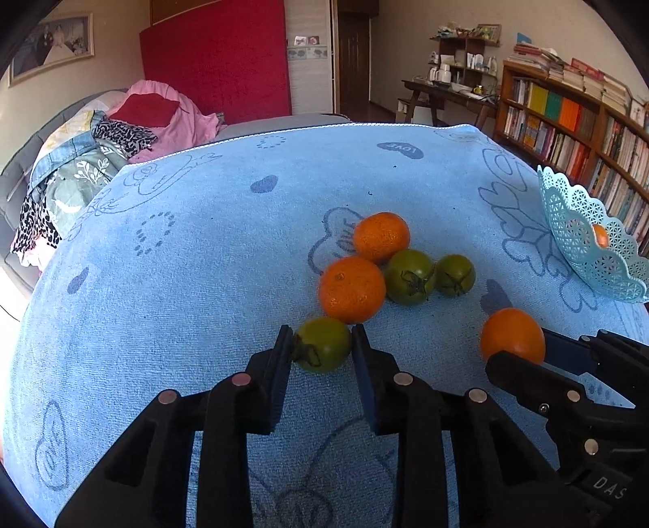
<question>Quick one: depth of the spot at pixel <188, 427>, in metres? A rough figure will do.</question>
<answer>0.06 metres</answer>
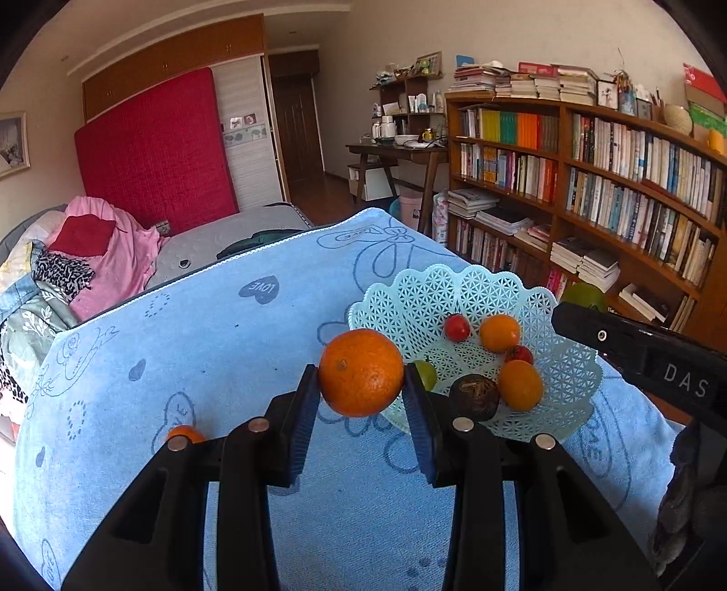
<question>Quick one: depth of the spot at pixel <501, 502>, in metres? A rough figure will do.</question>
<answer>0.05 metres</answer>
